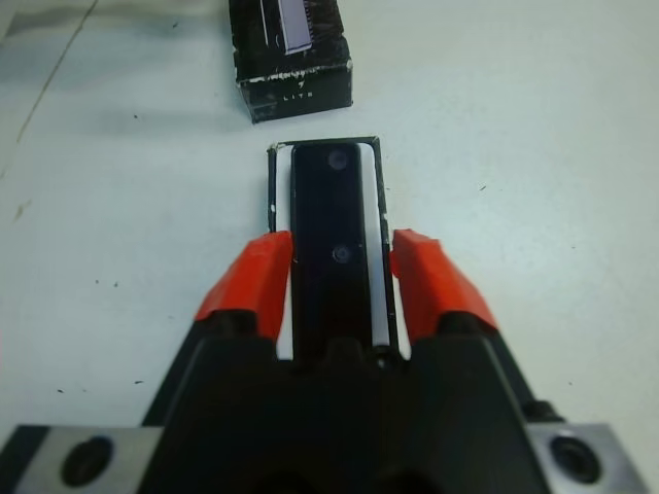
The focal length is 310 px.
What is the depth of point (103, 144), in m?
0.164
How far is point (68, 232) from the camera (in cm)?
15.0
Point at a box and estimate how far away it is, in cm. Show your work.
Pixel: (291, 54)
Endpoints: (235, 62), (348, 50)
Span in the image = sqrt((348 - 235)^2 + (62 - 50)^2) = 114 px
Real span ≈ 5.4 cm
Distance = focal length * real span / span in the image = 310 * 5.4 / 114 = 14.7 cm
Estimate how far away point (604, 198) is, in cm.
14.4
